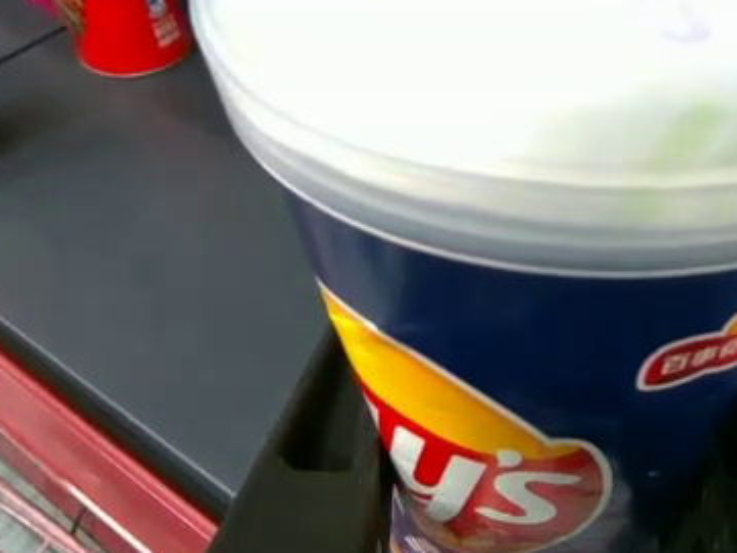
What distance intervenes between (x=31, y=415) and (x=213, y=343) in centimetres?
7.7

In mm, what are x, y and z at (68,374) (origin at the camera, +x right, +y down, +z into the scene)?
(-116, 39, 280)

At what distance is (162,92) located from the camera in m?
0.40

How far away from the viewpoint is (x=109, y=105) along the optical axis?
0.39m

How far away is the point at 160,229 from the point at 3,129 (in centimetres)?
12.3

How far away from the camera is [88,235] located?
12.93 inches

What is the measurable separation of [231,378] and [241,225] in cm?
8.5

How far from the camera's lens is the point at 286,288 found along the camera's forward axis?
29.9 cm

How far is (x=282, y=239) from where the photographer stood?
0.32 metres

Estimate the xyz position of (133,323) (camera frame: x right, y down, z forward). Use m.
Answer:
(-0.095, 0.020, 0.292)

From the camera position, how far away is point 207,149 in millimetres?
364

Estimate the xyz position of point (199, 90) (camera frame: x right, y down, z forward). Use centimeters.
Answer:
(-9.3, -10.4, 39.9)

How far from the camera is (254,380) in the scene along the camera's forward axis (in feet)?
0.88

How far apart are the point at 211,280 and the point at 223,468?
0.297 feet

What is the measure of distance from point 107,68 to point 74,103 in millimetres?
28

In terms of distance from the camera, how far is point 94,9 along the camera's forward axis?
37.3 centimetres

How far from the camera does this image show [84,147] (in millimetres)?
370
